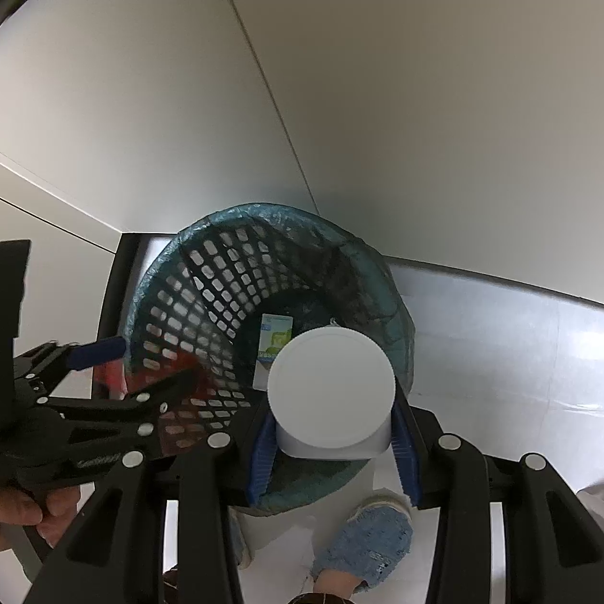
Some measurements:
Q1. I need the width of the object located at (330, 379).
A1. approximately 4.0 centimetres

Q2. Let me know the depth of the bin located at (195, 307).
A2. approximately 33.5 centimetres

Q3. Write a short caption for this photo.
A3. Gripper holding a white object over a lined basket

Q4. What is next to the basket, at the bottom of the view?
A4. A foot in a blue shoe

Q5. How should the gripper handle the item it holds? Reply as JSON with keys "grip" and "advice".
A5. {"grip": "from both sides", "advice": "Hold it steady and open the jaws only when it is clear of the rim."}

